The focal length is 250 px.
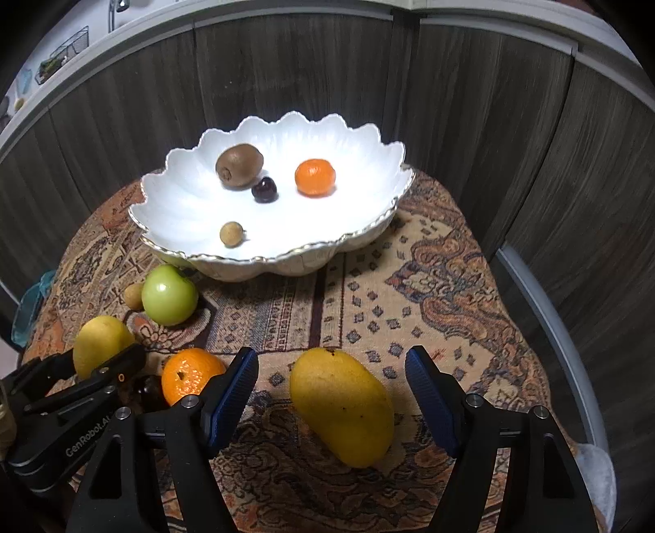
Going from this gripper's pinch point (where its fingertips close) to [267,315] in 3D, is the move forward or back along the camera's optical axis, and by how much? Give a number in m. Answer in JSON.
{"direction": "forward", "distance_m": 0.062}

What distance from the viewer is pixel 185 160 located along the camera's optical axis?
0.256 m

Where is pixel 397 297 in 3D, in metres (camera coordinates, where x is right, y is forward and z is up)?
(0.054, 0.201, -0.012)

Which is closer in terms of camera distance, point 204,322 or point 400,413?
point 400,413

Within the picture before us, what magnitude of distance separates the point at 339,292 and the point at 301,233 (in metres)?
0.073

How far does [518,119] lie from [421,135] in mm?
257

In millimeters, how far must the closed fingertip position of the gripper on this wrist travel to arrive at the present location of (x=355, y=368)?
18

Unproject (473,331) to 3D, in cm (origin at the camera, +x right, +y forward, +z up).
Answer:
(11.6, 17.9, -4.0)

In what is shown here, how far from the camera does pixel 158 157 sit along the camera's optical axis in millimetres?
416

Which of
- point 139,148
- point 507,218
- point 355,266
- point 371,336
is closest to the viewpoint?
point 371,336

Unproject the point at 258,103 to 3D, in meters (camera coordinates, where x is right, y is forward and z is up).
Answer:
(-0.150, 0.408, 0.365)

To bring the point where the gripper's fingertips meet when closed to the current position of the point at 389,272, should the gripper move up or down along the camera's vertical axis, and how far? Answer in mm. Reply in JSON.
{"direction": "up", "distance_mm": 45}

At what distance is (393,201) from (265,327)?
13.9 centimetres

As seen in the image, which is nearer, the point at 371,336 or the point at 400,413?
the point at 400,413

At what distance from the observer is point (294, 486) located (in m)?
0.115

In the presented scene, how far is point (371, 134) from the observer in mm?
266

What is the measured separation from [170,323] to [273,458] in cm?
12.4

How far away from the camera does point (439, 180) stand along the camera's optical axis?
441 mm

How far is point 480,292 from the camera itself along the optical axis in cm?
20.4

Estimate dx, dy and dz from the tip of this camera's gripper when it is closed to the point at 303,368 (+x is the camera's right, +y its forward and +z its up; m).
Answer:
(-0.016, 0.005, -0.011)

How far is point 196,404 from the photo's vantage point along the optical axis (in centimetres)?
6.7

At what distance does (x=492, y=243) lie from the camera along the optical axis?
1.140 ft

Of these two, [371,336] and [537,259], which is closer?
[371,336]

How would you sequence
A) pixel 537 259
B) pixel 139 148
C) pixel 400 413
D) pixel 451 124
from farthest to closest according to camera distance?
pixel 139 148, pixel 451 124, pixel 537 259, pixel 400 413

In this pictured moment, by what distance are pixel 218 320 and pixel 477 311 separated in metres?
0.216

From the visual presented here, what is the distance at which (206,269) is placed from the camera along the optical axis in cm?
15.4

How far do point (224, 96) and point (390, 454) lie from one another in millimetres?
593
